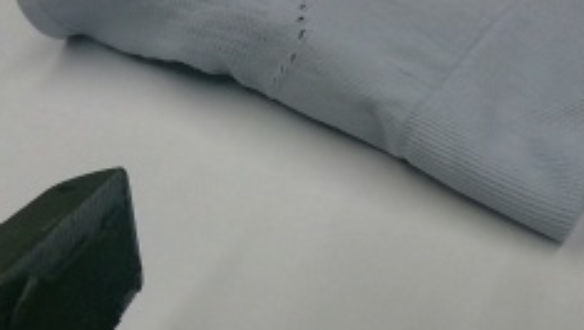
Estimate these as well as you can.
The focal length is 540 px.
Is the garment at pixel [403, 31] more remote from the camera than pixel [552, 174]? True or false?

true

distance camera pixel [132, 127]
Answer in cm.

23.5 cm

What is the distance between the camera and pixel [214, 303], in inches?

6.3 in

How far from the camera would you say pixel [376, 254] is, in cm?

16.2 cm

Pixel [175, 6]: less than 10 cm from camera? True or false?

false

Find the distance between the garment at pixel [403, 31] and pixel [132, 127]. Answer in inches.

4.7 in

